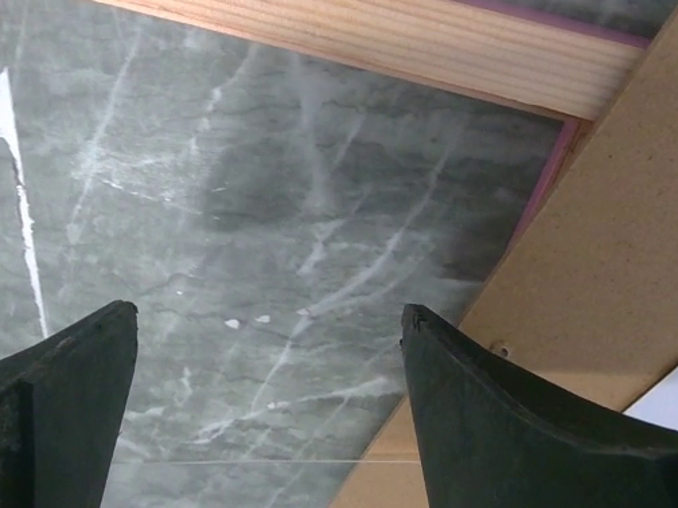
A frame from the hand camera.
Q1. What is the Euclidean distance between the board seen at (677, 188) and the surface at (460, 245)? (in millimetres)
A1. approximately 51 millimetres

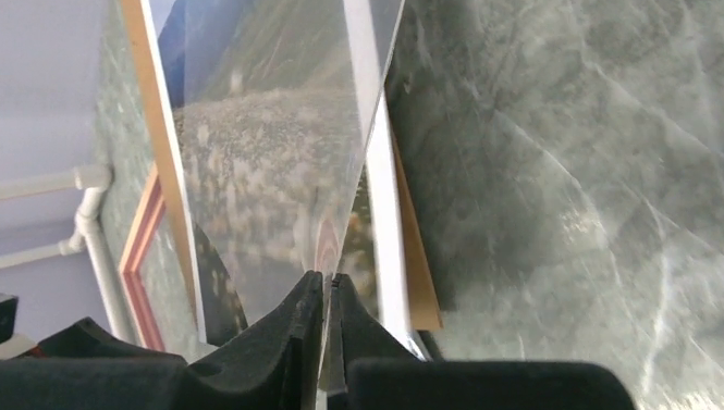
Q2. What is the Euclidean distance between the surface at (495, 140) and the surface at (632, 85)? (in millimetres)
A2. approximately 52 millimetres

